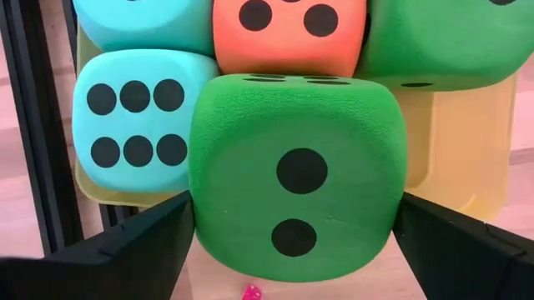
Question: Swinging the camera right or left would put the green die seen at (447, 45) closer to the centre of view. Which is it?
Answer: Right.

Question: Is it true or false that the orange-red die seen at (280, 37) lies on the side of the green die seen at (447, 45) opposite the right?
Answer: True.

